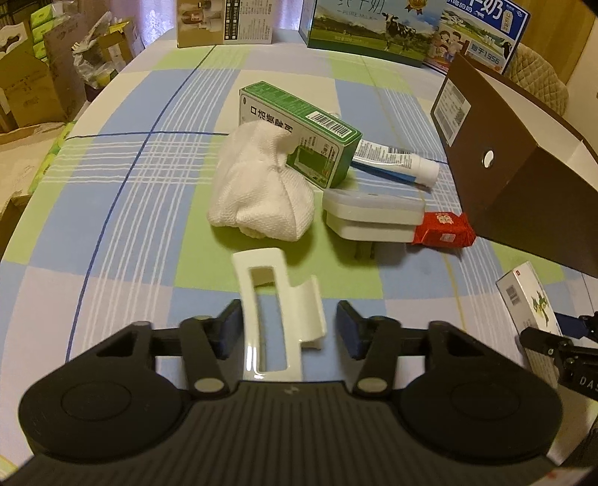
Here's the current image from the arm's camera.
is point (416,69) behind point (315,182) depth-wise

yes

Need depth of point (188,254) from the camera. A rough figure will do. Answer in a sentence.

The depth is 19 cm.

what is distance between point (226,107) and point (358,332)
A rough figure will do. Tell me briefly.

Straight line: 30 cm.

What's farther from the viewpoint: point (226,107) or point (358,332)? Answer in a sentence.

I'd go with point (226,107).

